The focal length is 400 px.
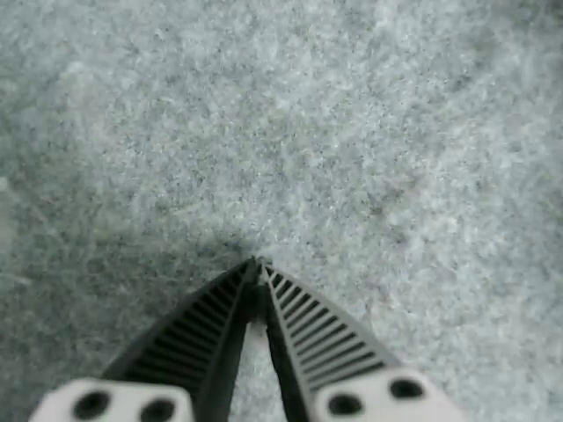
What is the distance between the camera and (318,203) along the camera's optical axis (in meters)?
0.132

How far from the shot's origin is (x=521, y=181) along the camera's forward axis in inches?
5.11

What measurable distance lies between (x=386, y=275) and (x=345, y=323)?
40mm

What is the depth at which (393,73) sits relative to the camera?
133mm

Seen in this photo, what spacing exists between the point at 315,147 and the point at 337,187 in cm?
1.5

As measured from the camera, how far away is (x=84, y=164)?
135mm

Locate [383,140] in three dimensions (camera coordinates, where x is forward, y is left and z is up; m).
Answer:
(0.133, -0.034, 0.024)

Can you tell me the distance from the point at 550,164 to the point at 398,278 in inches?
2.42

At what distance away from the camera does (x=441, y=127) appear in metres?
0.132

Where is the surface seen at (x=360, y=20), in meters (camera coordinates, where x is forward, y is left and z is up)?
(0.135, -0.027, 0.065)

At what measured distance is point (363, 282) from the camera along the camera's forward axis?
13.0cm

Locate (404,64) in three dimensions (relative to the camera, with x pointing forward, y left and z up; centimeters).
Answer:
(13.3, -4.1, 5.0)

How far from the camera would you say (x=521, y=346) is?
0.127m

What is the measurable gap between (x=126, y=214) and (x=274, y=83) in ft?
0.219

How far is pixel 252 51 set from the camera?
136 millimetres

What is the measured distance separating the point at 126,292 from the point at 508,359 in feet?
0.414

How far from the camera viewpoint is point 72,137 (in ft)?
0.449

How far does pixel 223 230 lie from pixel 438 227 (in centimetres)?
7.1
